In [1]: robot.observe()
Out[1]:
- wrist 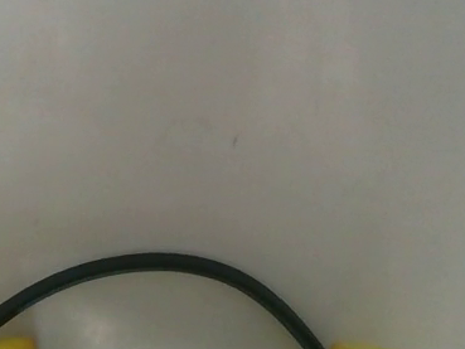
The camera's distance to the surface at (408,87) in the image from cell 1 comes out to 8.6 centimeters.
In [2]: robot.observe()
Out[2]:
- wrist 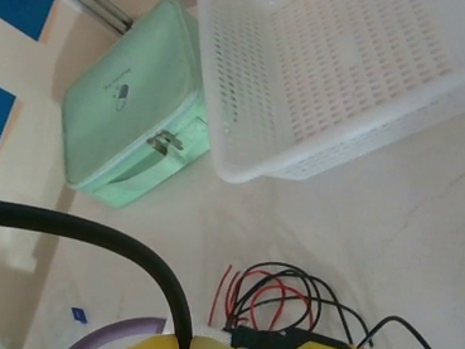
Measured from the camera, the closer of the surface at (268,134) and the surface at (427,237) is the surface at (427,237).
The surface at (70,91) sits 76.7 centimeters from the camera.
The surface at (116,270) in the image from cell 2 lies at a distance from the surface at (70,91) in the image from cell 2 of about 29.7 centimeters.
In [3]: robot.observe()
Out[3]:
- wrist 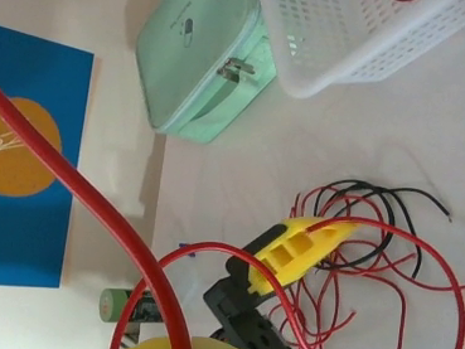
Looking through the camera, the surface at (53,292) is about 80.6 centimeters away.
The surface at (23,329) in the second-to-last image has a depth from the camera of 81.8 centimeters.
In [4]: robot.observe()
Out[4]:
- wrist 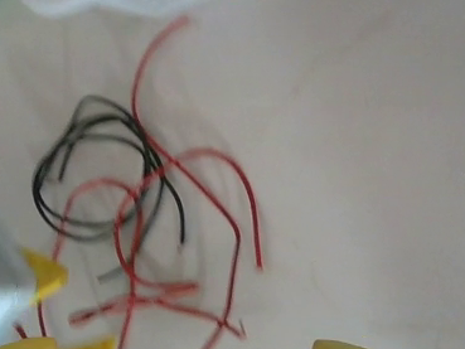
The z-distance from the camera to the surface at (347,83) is 31.4 centimeters.
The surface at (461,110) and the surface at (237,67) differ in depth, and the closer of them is the surface at (461,110).
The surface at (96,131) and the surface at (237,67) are 12.1 centimeters apart.
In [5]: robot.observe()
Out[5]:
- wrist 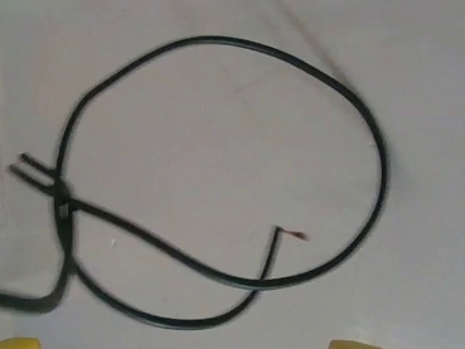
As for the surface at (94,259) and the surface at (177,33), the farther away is the surface at (94,259).
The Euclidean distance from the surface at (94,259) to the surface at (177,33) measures 15.4 centimeters.
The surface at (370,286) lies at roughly 19.0 centimeters from the camera.
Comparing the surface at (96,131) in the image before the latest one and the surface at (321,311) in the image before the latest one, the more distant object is the surface at (96,131) in the image before the latest one.
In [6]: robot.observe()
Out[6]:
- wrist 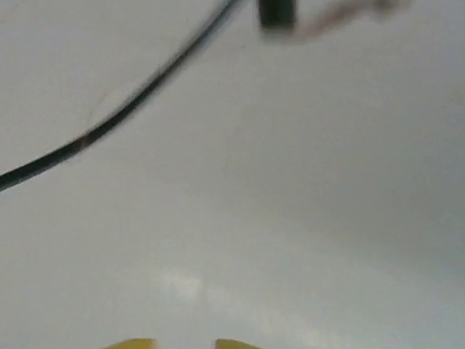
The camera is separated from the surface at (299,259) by 15.0 centimeters.
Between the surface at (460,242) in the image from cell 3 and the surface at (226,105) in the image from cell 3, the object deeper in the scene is the surface at (226,105) in the image from cell 3.
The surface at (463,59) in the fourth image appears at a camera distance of 29.3 centimeters.
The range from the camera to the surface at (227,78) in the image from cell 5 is 22.9 centimeters.
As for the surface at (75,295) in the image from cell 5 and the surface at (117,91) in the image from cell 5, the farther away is the surface at (75,295) in the image from cell 5.
